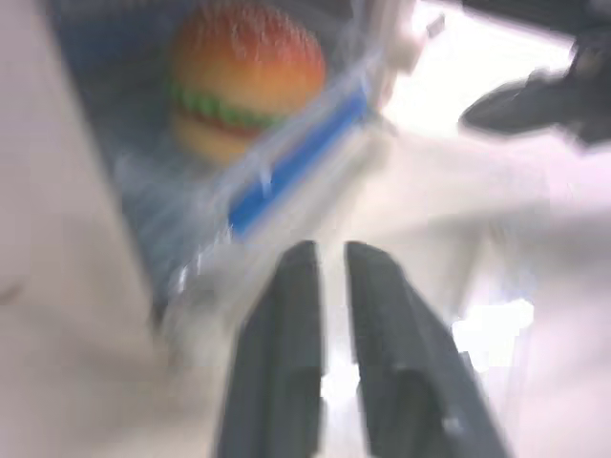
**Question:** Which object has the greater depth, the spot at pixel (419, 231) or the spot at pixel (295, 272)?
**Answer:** spot at pixel (419, 231)

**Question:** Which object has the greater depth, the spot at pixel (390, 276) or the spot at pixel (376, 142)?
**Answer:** spot at pixel (376, 142)

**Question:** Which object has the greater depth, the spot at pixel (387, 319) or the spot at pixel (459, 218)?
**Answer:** spot at pixel (459, 218)

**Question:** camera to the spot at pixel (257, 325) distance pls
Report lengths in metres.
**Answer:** 0.07

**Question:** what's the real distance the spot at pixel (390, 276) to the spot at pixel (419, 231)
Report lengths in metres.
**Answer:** 0.18

